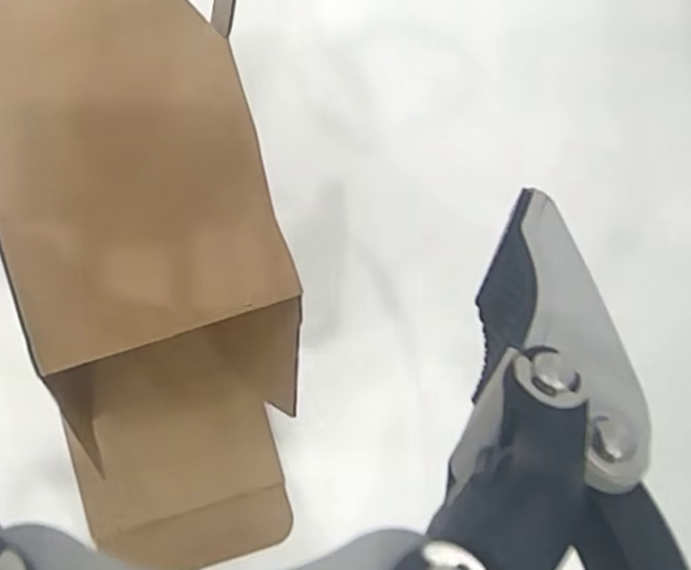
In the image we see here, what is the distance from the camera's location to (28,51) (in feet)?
0.52

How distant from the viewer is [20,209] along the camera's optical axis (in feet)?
0.53

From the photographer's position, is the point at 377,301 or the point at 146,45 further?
the point at 377,301

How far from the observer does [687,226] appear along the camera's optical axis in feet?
1.04

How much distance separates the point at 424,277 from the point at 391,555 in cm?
21.8

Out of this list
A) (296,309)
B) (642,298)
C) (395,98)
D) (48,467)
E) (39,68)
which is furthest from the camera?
(642,298)

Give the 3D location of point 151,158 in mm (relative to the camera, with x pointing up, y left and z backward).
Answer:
(35, 55, -171)

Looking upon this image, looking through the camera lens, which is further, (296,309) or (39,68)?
(296,309)

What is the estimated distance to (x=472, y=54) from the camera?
0.930 feet

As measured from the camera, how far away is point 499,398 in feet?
0.28

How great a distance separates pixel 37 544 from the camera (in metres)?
0.06

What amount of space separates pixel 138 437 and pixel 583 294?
190mm

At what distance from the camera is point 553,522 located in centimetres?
7.6

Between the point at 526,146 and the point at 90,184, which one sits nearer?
the point at 90,184

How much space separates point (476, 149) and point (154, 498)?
19.8 centimetres

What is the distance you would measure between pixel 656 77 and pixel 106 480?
30.2cm

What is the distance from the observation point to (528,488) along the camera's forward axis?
0.251ft

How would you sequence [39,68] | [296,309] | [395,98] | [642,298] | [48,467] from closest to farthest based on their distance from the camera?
[39,68] → [296,309] → [48,467] → [395,98] → [642,298]

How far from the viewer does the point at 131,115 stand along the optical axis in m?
0.17

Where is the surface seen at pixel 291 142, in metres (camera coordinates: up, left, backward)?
(0.060, 0.022, -0.262)

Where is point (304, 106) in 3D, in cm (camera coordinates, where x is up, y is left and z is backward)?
(7.6, 1.6, -26.3)

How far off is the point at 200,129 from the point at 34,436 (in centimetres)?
14.7
